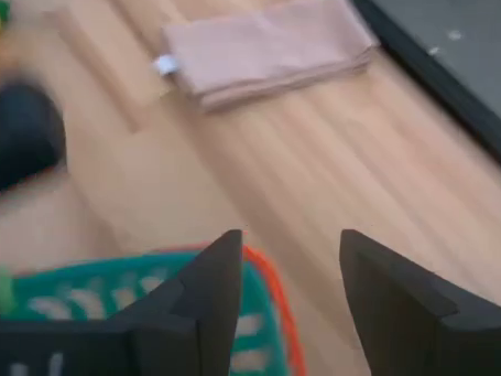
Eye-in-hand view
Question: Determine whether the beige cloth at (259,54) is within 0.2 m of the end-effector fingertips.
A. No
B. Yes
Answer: A

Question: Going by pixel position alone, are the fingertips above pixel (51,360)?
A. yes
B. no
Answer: A

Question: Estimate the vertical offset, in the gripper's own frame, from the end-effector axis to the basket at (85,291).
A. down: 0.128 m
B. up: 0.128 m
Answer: A

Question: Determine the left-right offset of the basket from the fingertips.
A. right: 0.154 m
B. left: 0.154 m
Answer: B

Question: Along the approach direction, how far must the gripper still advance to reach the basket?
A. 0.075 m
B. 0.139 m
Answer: B

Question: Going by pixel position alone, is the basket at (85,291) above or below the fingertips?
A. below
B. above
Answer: A

